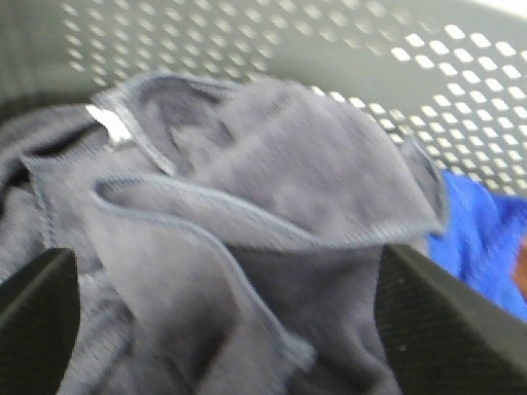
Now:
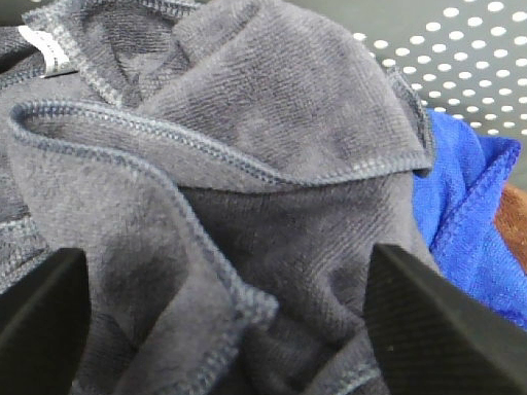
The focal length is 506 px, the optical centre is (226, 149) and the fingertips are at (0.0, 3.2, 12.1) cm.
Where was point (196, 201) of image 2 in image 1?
[240, 259]
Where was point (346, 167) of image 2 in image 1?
[367, 230]
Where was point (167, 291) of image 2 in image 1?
[221, 338]
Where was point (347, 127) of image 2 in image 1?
[367, 195]
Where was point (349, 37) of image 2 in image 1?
[366, 118]
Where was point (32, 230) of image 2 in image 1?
[105, 284]
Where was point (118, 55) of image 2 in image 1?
[171, 130]
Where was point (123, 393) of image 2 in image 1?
out of view
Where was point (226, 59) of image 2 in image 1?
[262, 137]
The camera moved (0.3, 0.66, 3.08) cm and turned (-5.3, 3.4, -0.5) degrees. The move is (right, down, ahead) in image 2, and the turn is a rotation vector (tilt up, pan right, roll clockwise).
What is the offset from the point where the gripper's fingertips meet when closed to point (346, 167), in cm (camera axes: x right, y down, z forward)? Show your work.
In image 1: (367, 230)
Lens distortion: small
With the camera's turn undone = (367, 230) rotated by (5.3, -3.4, 0.5) degrees = (333, 183)
Parallax in y = 183 - 167 = 16 px
Pixels from centre = 183 - 149 = 34 px
Depth = (focal length * move down - pixels from centre * move ahead) / parallax = (506 * 0.66 - 34 * 3.08) / 16 = (333.96 - 104.72) / 16 = 229.24 / 16 = 14.3 cm
Right of the camera = (x - centre x) * depth / focal length = (346 - 226) * 14.3 / 506 = 3.4 cm
Down from the camera = (y - centre y) * depth / focal length = (167 - 149) * 14.3 / 506 = 0.5 cm
From the fingertips = (right, down, depth) - fingertips = (3.4, 0.5, 14.3) - (0.0, 3.2, 12.1) = (3.4, -2.7, 2.2) cm
Would closing now pinch that exact spot? no
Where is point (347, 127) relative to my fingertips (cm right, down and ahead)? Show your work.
In image 1: (367, 195)
Lens distortion: small
With the camera's turn undone = (367, 195) rotated by (5.3, -3.4, 0.5) degrees = (334, 149)
Parallax in y = 149 - 127 = 22 px
Pixels from centre = 149 - 149 = 0 px
Depth = (focal length * move down - pixels from centre * move ahead) / parallax = (506 * 0.66 - 0 * 3.08) / 22 = (333.96 - 0) / 22 = 333.96 / 22 = 15.2 cm
Right of the camera = (x - centre x) * depth / focal length = (347 - 226) * 15.2 / 506 = 3.6 cm
Down from the camera = (y - centre y) * depth / focal length = (127 - 149) * 15.2 / 506 = -0.7 cm
From the fingertips = (right, down, depth) - fingertips = (3.6, -0.7, 15.2) - (0.0, 3.2, 12.1) = (3.6, -3.9, 3.1) cm
Would closing now pinch that exact spot? no
